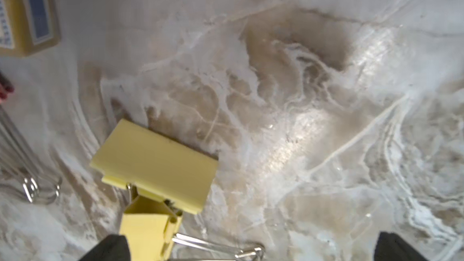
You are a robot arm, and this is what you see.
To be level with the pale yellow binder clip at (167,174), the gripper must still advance 2.7 centimeters.
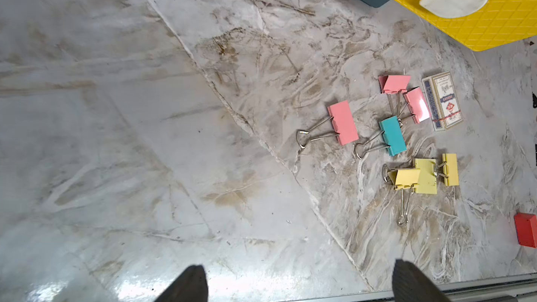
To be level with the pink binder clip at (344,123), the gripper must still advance 23.1 centimeters.
